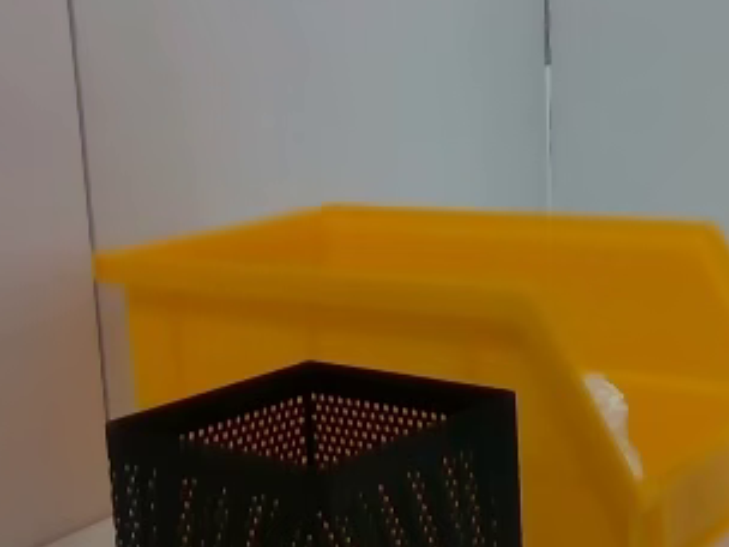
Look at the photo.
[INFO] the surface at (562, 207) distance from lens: 91 cm
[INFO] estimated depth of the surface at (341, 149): 73 cm
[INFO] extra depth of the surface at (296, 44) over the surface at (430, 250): 11 cm
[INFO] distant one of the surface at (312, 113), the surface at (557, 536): The surface at (312, 113)
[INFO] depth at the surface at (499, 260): 57 cm
